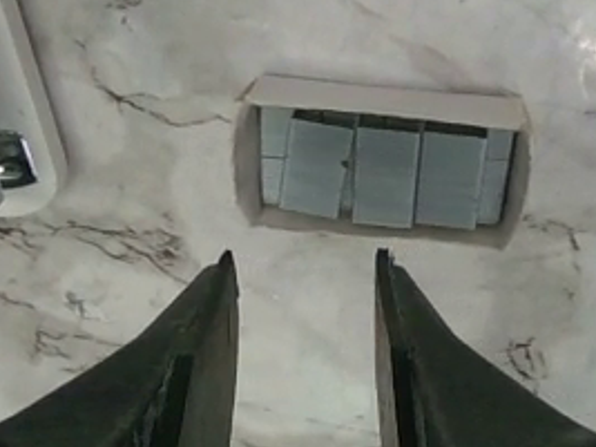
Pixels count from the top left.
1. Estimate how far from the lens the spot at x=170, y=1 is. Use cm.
17.3 cm
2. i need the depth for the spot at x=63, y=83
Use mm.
187 mm
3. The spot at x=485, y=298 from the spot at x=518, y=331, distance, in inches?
0.5 in
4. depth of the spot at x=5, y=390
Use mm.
244 mm
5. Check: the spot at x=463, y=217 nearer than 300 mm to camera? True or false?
true
